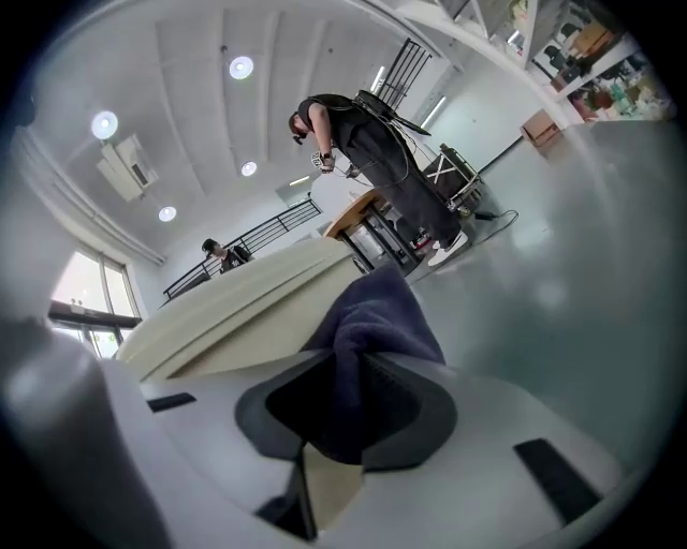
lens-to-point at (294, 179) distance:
20.1 feet
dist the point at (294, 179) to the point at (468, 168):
20.4 feet
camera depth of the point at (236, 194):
17.1 feet
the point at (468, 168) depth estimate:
6.4 feet
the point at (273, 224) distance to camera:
17.8 feet
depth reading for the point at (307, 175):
20.9 feet
